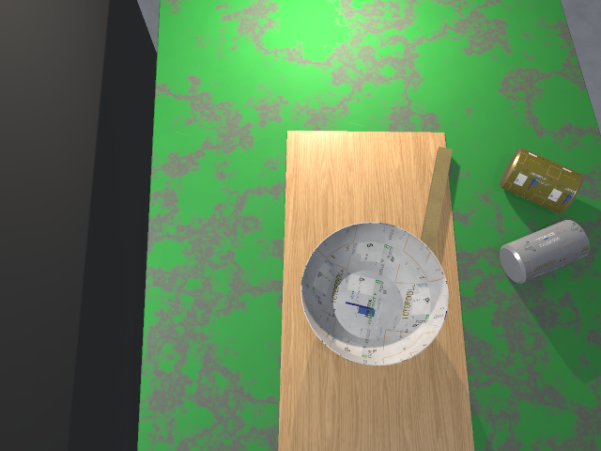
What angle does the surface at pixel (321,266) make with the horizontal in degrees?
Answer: 57 deg.
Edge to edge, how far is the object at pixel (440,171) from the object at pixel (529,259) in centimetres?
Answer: 10 cm.
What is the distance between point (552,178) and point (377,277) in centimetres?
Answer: 32 cm.
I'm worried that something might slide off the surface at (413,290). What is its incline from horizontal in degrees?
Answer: 48 deg.
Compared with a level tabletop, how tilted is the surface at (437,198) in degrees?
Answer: 0 deg.
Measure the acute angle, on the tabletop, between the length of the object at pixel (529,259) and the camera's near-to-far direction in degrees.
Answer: 68 deg.
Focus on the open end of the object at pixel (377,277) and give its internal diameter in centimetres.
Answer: 21 cm.
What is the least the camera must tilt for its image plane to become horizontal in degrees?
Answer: 22 deg.
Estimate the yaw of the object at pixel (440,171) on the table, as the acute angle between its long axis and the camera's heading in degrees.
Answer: 15 deg.
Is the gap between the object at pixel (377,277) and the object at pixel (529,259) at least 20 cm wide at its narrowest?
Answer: No.
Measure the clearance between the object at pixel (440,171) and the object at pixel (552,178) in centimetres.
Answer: 9 cm.
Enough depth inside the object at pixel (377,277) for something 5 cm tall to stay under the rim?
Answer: Yes.
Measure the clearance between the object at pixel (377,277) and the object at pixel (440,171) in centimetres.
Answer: 3 cm.
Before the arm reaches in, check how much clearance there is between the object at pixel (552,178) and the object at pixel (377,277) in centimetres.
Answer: 20 cm.
